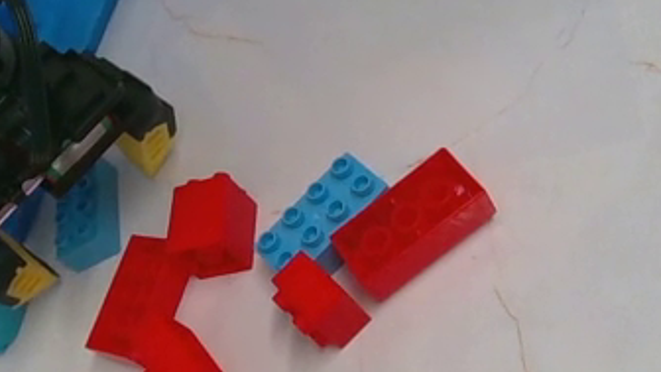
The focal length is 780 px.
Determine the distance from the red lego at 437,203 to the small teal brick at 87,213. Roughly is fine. 8 inches
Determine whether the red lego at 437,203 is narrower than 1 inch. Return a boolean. false
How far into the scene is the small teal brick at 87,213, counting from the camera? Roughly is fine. 18 inches
